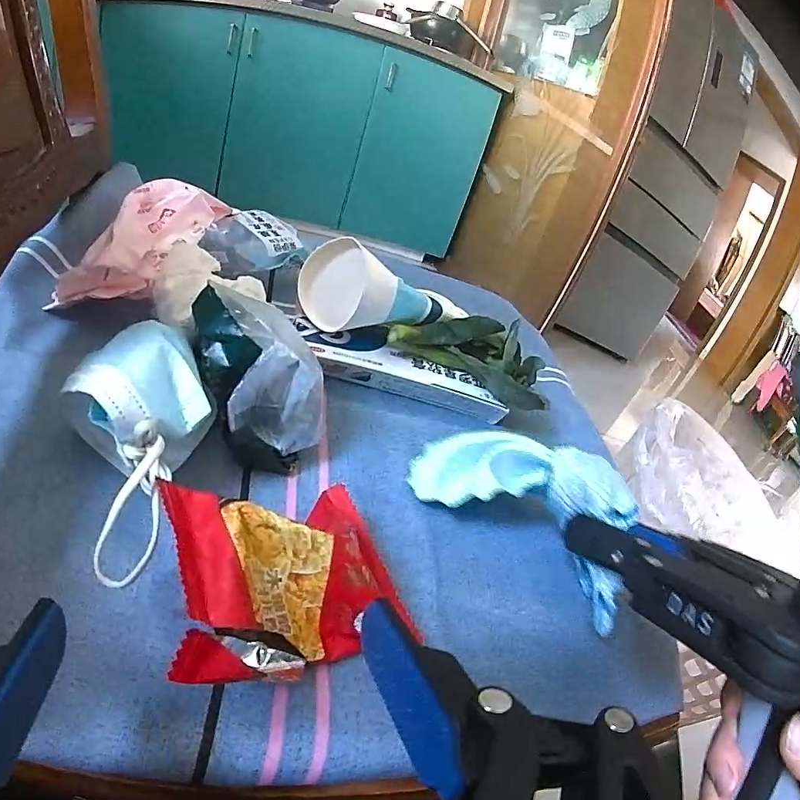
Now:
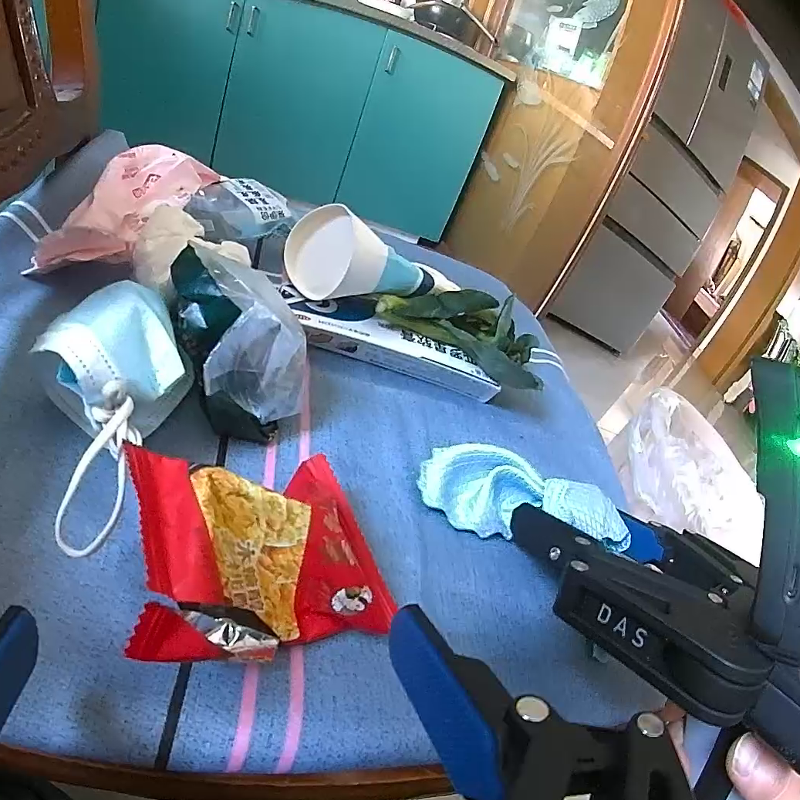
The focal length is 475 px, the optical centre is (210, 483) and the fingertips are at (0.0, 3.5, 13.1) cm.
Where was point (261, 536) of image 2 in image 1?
[288, 564]
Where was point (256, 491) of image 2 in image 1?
[282, 523]
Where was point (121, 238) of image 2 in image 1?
[141, 276]
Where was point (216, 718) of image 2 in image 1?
[249, 735]
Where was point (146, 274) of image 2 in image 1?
[167, 311]
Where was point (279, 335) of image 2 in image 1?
[298, 371]
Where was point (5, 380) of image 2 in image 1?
[33, 416]
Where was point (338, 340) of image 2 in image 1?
[352, 370]
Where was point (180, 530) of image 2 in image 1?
[214, 561]
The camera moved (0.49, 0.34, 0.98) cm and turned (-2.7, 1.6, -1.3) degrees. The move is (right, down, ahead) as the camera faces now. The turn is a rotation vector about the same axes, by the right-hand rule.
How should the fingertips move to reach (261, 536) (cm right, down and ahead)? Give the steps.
Same point in image 1: (288, 564)
Lens distortion: too large to triangulate
Depth by eye ≈ 13.9 cm
Right of the camera = (x - centre x) · depth / focal length = (261 - 210) · 13.9 / 475 = 1.5 cm
Down from the camera = (y - centre y) · depth / focal length = (536 - 483) · 13.9 / 475 = 1.6 cm
From the fingertips = (right, down, depth) - fingertips = (1.5, 1.6, 13.9) - (0.0, 3.5, 13.1) = (1.5, -1.9, 0.8) cm
Between the fingers? maybe
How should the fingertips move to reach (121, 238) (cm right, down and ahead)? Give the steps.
Same point in image 1: (141, 276)
Lens distortion: too large to triangulate
Depth by eye ≈ 20.8 cm
Right of the camera ≈ -4.4 cm
Down from the camera ≈ -12.0 cm
From the fingertips = (right, down, depth) - fingertips = (-4.4, -12.0, 20.8) - (0.0, 3.5, 13.1) = (-4.4, -15.5, 7.7) cm
Between the fingers? no
